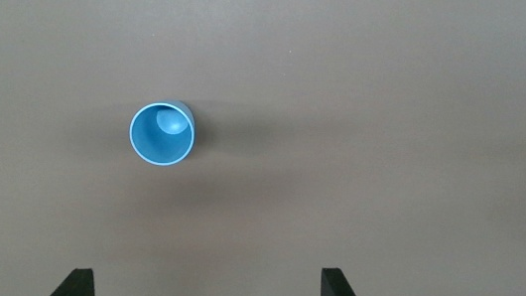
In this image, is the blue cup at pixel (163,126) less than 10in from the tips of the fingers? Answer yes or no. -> No
